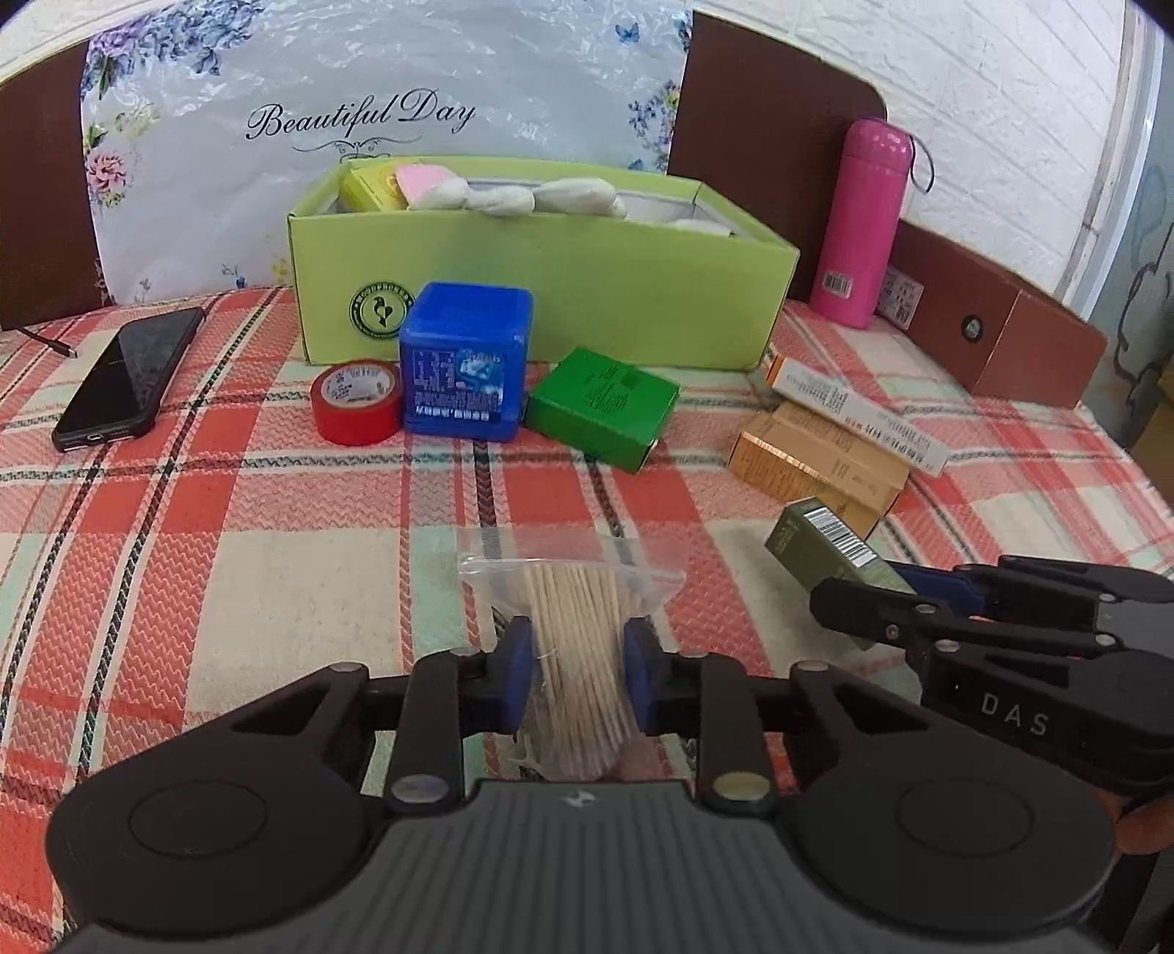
Sliding the brown box seen at (792, 455) straight sideways out of the frame, which way is the shorter trip, left or right?
=> Right
Suppose the lens faces south horizontally: is the plaid cloth seen at (185, 568) more to the west or east of the image centre?
=> East
